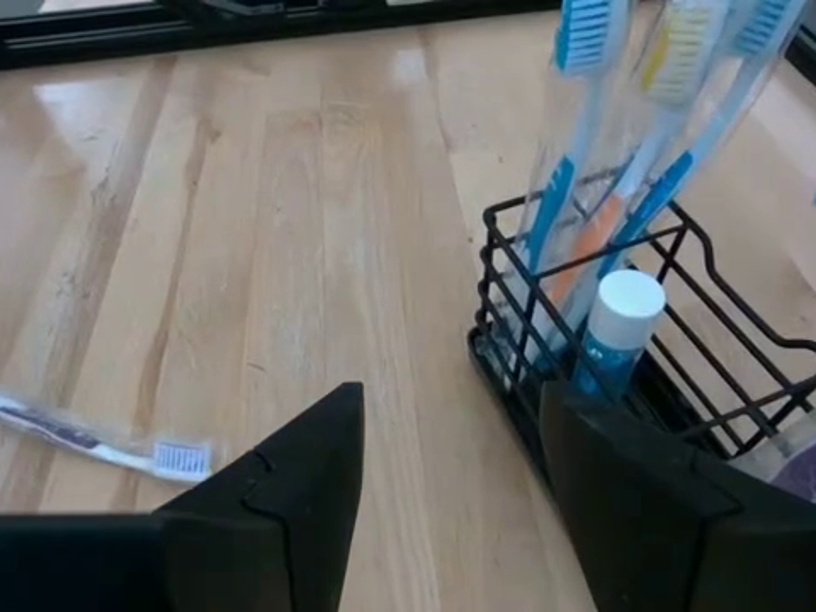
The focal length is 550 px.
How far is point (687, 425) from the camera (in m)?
0.26
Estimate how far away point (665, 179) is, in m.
0.19
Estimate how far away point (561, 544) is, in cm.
23.8
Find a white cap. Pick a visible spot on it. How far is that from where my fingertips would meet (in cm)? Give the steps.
Where the fingertips would meet: pixel (452, 402), depth ≈ 10.9 cm
White cap: pixel (628, 306), depth ≈ 19.0 cm
Forward = object depth - fingertip depth = 19.0 - 10.9 = 8.1 cm
Right of the fingertips ≈ 6.9 cm
Down from the fingertips ≈ -1.9 cm
Straight-line distance = sqrt(forward^2 + right^2 + down^2) = sqrt(8.1^2 + 6.9^2 + (-1.9)^2) = 10.8 cm
